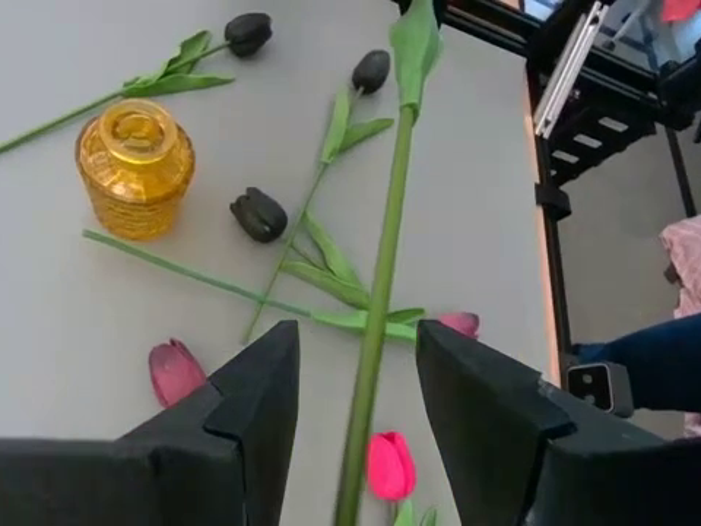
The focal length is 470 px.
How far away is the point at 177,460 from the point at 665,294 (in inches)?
93.86

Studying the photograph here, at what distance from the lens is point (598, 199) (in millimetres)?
2061

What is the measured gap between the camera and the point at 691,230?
213.3cm

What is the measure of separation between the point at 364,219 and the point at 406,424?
180 millimetres

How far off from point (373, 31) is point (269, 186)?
247 millimetres

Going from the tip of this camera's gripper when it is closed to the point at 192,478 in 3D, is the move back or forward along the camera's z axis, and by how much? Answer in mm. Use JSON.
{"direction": "back", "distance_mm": 71}

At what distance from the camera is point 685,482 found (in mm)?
41

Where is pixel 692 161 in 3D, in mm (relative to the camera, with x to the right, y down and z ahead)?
(1697, -505, 2467)

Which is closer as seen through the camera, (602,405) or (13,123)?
(13,123)

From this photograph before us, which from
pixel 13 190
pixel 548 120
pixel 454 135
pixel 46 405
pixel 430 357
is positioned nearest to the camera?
pixel 430 357

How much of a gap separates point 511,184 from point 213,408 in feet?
1.71

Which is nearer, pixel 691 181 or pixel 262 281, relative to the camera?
pixel 262 281

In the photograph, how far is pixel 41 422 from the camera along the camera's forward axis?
27.8 cm

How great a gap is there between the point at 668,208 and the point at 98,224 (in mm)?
2536

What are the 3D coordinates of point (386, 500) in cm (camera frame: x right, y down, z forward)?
(2.5, 17.3, 34.5)

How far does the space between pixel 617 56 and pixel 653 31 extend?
97.90 inches

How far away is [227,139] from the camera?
1.330 feet

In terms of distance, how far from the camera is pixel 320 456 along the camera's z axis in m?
0.34

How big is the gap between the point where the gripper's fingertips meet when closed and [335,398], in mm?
267

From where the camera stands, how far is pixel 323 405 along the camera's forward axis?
35.7cm

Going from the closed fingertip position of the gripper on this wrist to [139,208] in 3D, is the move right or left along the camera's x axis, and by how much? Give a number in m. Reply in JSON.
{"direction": "left", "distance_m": 0.135}

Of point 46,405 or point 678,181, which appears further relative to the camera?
point 678,181

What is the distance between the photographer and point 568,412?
66 mm

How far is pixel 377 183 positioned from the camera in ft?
1.50

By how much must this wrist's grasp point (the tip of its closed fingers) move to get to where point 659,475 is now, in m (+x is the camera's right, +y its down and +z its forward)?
(0.025, -0.001, -0.066)

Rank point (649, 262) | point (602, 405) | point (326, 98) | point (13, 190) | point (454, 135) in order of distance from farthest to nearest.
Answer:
point (649, 262) → point (454, 135) → point (326, 98) → point (602, 405) → point (13, 190)

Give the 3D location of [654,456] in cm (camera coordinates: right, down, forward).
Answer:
(2.7, 1.7, 4.4)
